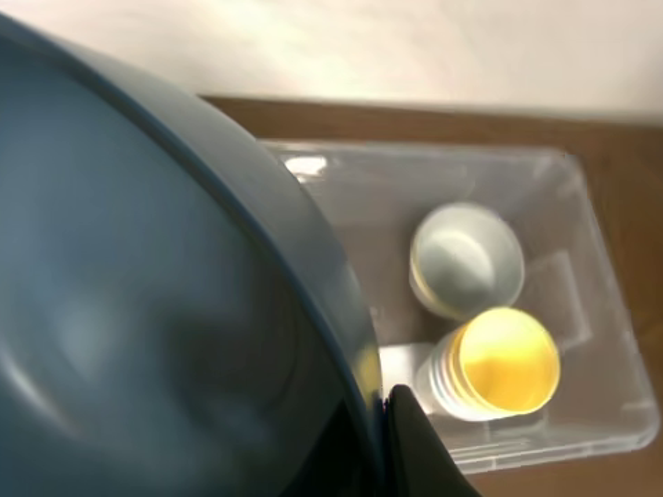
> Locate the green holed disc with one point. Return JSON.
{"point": null}
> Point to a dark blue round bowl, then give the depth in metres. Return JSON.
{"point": [105, 304], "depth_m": 0.146}
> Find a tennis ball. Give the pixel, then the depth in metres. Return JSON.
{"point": null, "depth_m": null}
